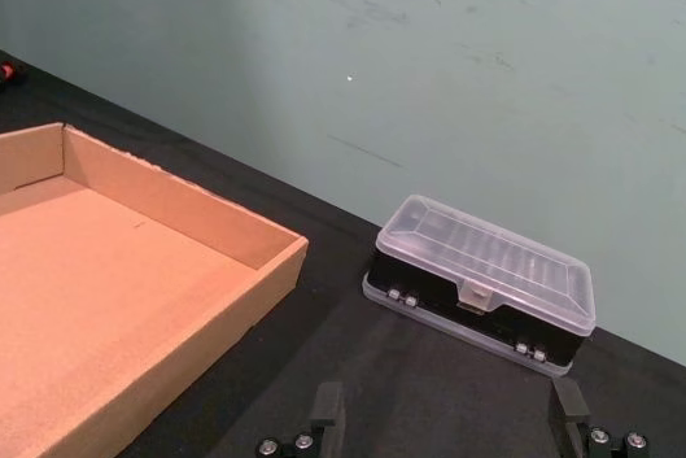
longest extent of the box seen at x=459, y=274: 6 inches.
